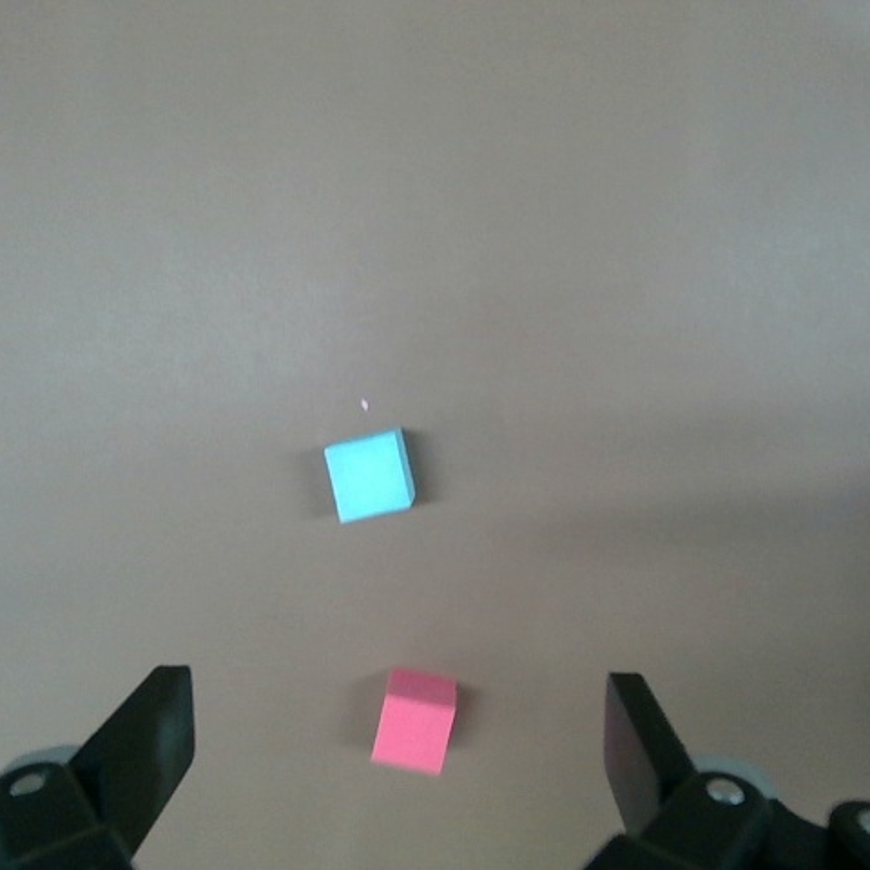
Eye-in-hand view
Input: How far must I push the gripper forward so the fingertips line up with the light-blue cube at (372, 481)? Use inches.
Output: About 15.9 in along the axis.
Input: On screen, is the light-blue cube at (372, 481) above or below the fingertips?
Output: The light-blue cube at (372, 481) appears above the fingertips in the picture.
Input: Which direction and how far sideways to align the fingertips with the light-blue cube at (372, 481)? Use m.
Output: Just about 0.048 m to the left.
